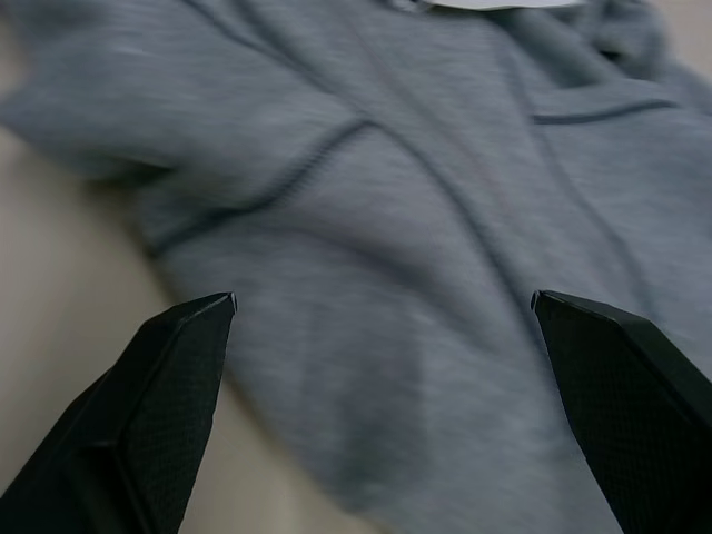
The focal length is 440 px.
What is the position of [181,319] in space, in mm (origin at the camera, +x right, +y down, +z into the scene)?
(-29, 9, 76)

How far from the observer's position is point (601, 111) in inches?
7.33

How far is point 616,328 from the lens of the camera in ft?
0.235

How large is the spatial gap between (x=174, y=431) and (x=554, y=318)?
7.7 cm

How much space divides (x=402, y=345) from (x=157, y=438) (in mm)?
76

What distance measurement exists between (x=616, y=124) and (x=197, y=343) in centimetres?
19.5

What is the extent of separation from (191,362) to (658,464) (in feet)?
0.245

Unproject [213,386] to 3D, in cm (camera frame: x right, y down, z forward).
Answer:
(-2.8, 2.5, 9.1)

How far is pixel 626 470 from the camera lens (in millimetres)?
70

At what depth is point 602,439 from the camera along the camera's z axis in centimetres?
7.6

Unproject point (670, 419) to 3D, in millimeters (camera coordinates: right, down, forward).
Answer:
(44, 21, 60)

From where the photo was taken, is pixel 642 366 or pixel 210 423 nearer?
pixel 642 366

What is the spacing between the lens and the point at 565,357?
0.090 metres

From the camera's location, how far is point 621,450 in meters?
0.071

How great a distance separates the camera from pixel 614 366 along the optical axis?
73mm

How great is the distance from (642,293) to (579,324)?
3.89 inches

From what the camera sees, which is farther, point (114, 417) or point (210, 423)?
point (210, 423)

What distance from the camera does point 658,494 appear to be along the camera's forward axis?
0.064m

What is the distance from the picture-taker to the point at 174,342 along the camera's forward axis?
0.232ft
